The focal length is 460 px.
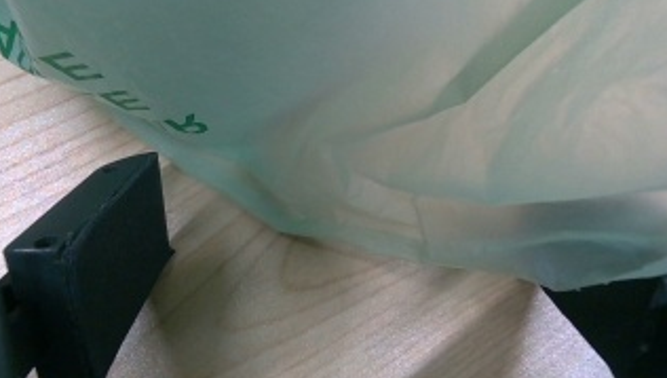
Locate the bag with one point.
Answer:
(366, 81)

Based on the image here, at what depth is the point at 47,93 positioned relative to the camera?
0.382ft

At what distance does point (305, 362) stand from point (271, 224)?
3.0cm

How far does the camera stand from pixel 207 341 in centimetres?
9.7

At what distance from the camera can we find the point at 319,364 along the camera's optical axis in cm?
9.6

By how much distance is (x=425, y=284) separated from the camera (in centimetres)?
10.1

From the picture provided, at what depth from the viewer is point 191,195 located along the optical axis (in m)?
0.094

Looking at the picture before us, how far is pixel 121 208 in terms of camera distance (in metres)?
0.072

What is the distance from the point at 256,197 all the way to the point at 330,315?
0.031 m

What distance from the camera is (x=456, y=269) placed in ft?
0.343

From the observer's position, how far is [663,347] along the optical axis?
0.071 metres

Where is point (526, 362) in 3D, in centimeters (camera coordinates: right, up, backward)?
(4.0, -3.6, -9.9)

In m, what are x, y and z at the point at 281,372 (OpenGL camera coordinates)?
(-0.011, -0.038, -0.095)

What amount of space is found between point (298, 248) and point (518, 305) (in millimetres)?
51
